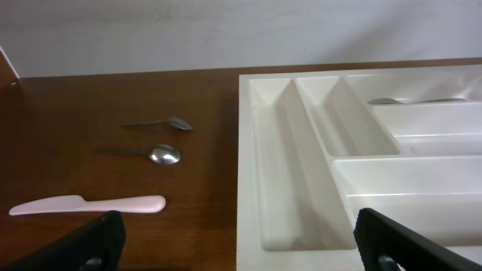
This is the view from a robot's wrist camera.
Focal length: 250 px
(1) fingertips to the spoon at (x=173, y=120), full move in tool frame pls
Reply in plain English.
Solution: In the end effector's own frame, reaching the spoon at (x=173, y=120) takes a move of 4.3 inches left, 3.1 inches down and 11.6 inches forward.
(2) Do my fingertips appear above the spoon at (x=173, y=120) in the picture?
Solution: No.
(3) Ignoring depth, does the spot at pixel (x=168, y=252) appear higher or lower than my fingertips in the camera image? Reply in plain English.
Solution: The spot at pixel (x=168, y=252) is lower in the camera image.
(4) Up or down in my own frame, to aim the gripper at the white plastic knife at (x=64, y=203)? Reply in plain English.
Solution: In the gripper frame, the vertical direction toward the white plastic knife at (x=64, y=203) is down.
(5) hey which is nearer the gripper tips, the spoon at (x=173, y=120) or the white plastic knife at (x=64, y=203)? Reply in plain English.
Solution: Out of the spoon at (x=173, y=120) and the white plastic knife at (x=64, y=203), the TCP is closer to the white plastic knife.
